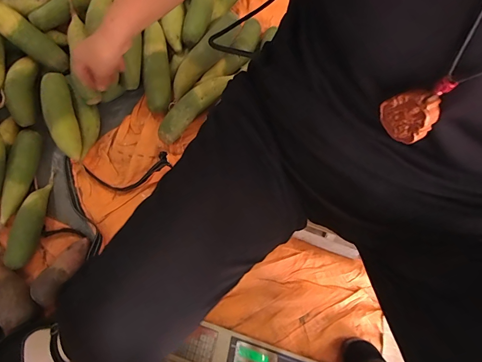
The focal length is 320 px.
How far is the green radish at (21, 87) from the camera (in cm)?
70.5
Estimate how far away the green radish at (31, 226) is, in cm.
67.8
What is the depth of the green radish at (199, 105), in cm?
72.2
